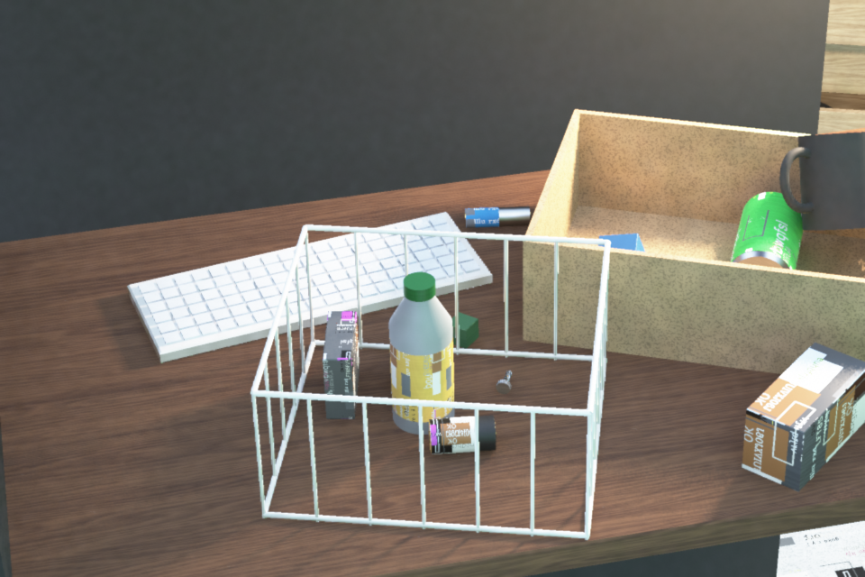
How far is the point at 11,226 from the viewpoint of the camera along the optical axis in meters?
2.522

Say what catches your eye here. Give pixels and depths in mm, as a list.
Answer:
- cube (466, 330): 2141 mm
- keyboard (258, 283): 2228 mm

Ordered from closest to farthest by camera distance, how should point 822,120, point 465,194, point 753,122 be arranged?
point 465,194 < point 753,122 < point 822,120

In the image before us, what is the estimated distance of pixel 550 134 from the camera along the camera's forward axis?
102.65 inches

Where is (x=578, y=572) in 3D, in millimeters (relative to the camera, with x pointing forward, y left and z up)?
(3030, -205, -401)

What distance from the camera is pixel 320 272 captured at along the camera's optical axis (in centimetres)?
224.2

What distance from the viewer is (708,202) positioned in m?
2.318

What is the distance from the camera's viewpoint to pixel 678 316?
210.1 cm

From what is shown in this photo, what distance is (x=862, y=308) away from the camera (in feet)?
6.700

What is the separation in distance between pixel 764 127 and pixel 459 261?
0.591 metres

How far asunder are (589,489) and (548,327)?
29.8cm

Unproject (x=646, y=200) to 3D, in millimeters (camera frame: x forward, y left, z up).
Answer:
(2336, -233, 96)

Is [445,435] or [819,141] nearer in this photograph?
[445,435]

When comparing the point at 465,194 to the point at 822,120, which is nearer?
the point at 465,194

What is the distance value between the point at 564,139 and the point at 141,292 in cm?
46.8

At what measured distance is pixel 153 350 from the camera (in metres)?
2.165

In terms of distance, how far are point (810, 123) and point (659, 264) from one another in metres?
0.682

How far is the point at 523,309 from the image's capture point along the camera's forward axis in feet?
7.031
